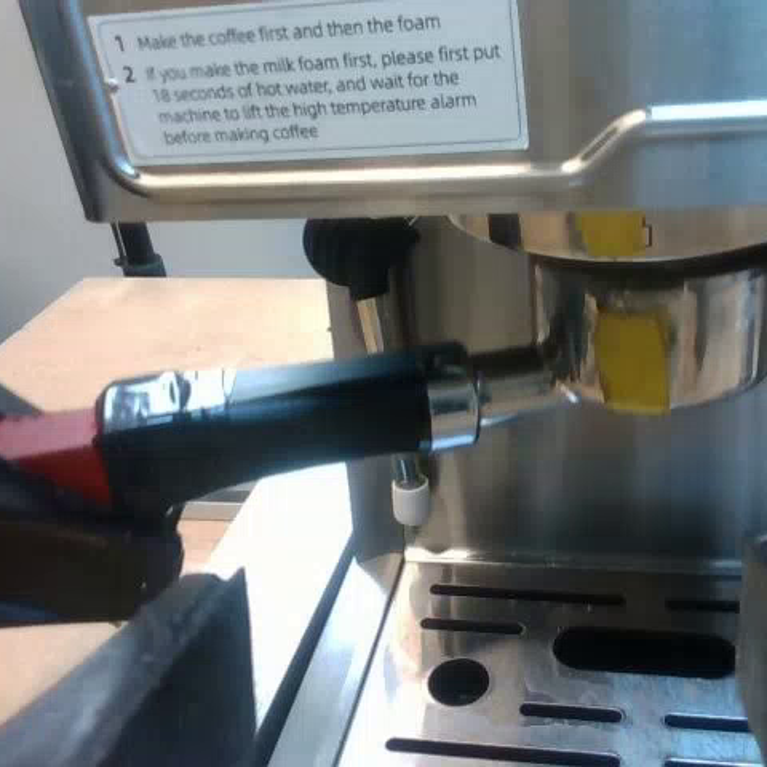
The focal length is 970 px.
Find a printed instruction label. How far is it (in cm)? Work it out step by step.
Pixel: (315, 72)
Opposite edges: (107, 89), (524, 70)
Size in pixels = sqrt((524 - 107)**2 + (89 - 70)**2) = 417 px
Real size ~ 6.9 cm
Distance = focal length * real size / size in pixels = 970 * 6.9 / 417 = 16.1 cm
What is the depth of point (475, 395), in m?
0.227
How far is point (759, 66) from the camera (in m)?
0.146
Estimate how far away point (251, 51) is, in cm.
15.6
